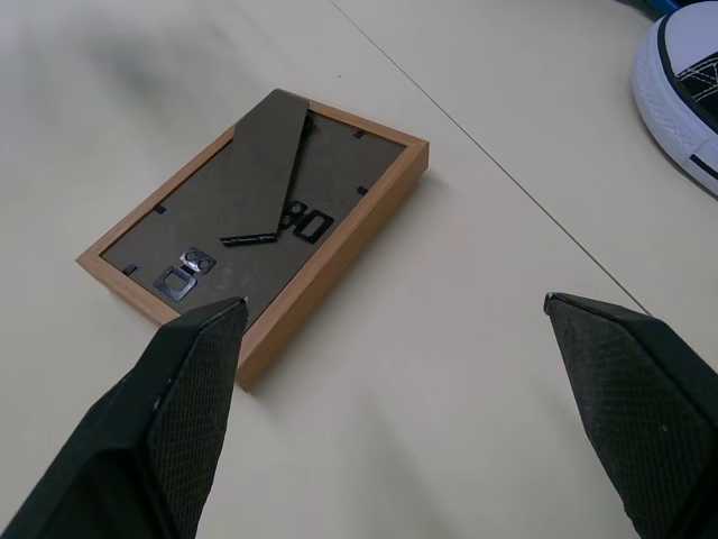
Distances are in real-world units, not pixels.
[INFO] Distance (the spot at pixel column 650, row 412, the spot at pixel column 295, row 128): 22 centimeters
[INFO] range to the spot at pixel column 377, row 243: 23 centimeters
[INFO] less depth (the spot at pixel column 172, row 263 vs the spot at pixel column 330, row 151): The spot at pixel column 172, row 263
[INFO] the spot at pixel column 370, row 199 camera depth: 22 centimeters
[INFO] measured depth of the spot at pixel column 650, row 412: 7 centimeters
